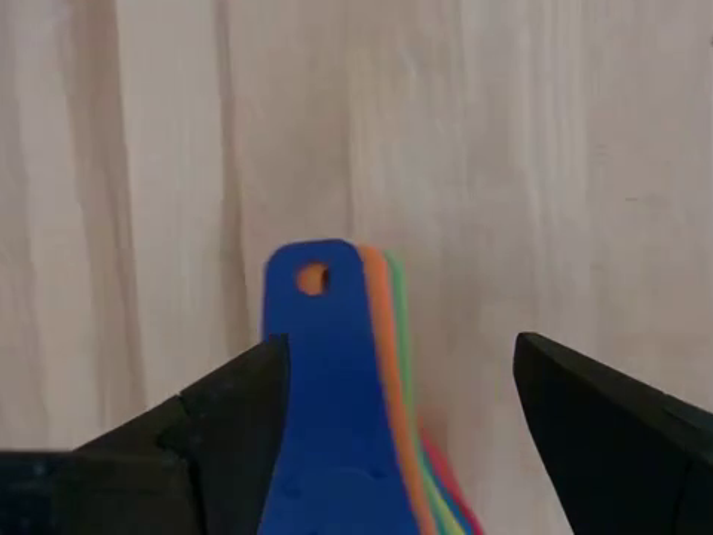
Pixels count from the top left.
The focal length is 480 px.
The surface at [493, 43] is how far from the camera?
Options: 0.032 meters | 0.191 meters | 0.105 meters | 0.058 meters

0.191 meters

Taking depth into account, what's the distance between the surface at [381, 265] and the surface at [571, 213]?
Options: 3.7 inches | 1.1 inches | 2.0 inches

3.7 inches

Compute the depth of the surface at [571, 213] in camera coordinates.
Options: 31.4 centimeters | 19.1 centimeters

19.1 centimeters

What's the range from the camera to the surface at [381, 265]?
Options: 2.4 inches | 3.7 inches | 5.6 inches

5.6 inches

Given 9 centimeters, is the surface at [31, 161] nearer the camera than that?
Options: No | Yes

No

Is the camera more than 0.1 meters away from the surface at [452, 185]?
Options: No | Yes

Yes

